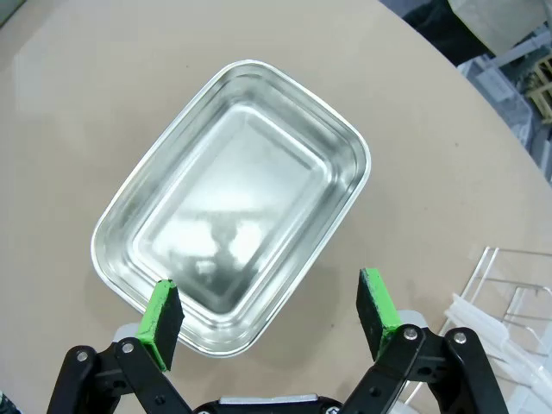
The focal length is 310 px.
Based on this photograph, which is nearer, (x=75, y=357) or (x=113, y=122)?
(x=75, y=357)

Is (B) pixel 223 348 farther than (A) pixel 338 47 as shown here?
No

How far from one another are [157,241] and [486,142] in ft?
1.231

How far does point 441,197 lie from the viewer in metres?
0.291

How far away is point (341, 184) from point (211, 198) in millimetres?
111

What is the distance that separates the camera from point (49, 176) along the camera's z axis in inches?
9.03

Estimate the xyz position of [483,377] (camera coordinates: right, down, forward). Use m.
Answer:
(0.059, 0.048, 0.068)

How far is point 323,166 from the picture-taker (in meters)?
0.273

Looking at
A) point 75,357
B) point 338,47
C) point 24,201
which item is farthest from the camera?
point 338,47

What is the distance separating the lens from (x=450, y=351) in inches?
3.22

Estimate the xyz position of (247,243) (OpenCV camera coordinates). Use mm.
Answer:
(-26, 25, 253)

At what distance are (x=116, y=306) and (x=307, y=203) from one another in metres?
0.184

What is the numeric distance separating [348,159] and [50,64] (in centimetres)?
32.1

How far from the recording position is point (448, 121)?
1.009 feet

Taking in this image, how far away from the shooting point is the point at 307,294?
10.04 inches

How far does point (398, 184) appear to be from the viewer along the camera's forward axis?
28.4cm

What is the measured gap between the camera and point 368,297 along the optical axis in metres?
0.118

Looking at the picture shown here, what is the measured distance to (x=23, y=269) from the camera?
215 mm

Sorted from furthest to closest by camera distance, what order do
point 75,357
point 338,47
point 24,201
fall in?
point 338,47, point 24,201, point 75,357

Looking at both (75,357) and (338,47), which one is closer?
(75,357)

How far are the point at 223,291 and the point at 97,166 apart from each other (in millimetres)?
152

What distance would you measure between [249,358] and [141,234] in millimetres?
136

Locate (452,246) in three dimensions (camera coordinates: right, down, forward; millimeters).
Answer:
(177, 35, 287)
